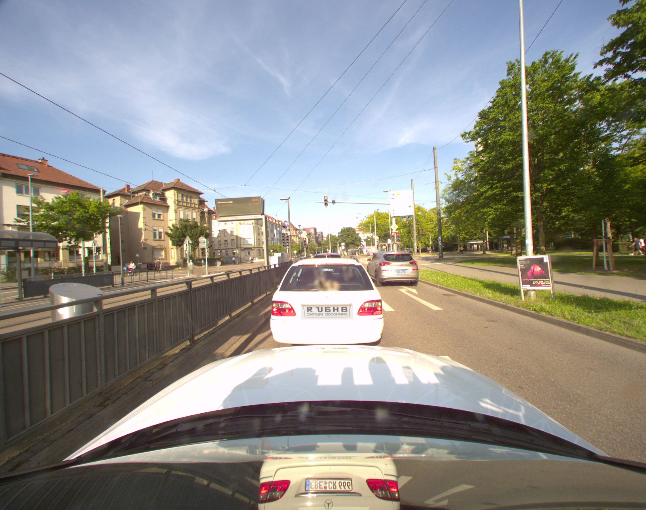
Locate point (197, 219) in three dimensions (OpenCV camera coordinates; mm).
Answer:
(-27793, -7113, 51674)

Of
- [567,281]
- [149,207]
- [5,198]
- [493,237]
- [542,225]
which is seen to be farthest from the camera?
[149,207]

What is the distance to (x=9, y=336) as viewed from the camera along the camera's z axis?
18.3 feet

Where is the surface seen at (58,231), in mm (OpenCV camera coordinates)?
(-30405, -2438, 27284)

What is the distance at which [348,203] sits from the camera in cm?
1925

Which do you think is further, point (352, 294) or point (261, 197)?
point (261, 197)

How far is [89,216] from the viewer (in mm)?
29894

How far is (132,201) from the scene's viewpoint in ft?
147

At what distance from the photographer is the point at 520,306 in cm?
610

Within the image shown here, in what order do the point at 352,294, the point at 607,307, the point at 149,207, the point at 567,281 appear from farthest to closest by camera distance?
the point at 149,207 > the point at 567,281 > the point at 607,307 > the point at 352,294

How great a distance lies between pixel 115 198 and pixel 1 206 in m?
16.4

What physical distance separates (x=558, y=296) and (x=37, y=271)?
45.8 m

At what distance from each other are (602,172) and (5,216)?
183 ft

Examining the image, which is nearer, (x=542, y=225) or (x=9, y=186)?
(x=542, y=225)

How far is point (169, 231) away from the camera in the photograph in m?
47.7

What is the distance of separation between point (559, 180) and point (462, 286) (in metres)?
9.53

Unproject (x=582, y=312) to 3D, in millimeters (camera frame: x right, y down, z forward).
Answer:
(5369, 1221, 5085)

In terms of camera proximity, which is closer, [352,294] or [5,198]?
[352,294]

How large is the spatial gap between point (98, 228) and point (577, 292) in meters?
42.7

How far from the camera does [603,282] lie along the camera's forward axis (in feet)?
26.1

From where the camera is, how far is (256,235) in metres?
77.7

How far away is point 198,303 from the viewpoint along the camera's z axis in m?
3.91

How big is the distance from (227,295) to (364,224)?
66671 millimetres
